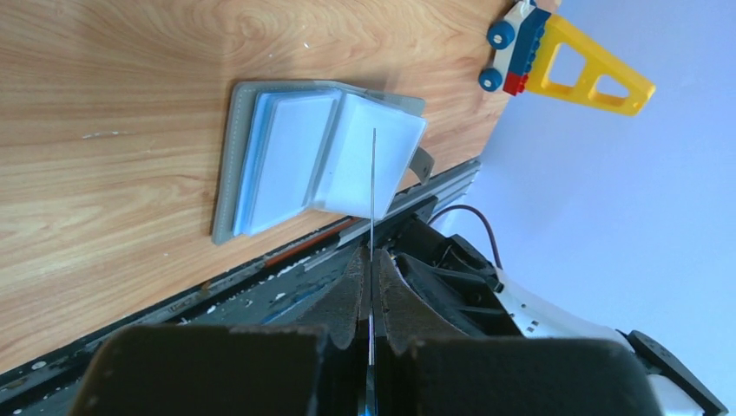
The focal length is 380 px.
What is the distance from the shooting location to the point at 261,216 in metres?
0.24

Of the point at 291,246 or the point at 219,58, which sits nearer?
the point at 219,58

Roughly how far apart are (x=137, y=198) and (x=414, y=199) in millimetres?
397

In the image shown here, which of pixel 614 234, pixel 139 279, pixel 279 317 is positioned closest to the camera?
pixel 139 279

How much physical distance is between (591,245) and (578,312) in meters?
0.14

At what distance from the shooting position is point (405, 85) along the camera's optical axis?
0.33 meters

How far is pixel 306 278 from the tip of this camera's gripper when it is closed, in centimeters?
25.2

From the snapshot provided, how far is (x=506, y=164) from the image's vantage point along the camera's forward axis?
0.73 metres

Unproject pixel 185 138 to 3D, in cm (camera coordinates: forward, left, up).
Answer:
(18.0, 9.2, 3.6)

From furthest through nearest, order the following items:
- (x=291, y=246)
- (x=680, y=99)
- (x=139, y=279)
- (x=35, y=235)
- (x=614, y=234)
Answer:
(x=614, y=234) > (x=680, y=99) > (x=291, y=246) > (x=139, y=279) > (x=35, y=235)

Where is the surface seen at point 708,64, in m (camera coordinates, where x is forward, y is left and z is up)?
(0.533, -0.479, 0.211)

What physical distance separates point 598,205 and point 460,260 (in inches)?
14.22

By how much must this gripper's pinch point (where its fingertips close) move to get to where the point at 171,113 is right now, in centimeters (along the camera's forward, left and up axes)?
(1.8, 9.0, 6.1)

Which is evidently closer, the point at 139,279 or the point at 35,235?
the point at 35,235

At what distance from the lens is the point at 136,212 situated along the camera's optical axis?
0.18 m

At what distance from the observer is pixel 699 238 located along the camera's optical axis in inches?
23.46

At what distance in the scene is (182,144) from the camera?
18.1 centimetres

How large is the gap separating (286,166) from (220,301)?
12.7 cm

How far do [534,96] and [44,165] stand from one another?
2.270 feet

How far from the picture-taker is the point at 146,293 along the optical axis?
21.6 centimetres

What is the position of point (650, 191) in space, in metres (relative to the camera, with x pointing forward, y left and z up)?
(0.616, -0.457, 0.033)

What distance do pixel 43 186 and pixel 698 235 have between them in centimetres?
79.1

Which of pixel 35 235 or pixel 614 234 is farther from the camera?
pixel 614 234

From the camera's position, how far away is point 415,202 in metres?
0.54

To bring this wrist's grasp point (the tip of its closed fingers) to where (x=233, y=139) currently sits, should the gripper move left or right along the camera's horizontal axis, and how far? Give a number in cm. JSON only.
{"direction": "left", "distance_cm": 7.3}

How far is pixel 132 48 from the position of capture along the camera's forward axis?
0.14 meters

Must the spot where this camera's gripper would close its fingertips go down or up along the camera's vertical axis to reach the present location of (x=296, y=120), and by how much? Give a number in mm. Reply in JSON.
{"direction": "up", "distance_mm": 71}
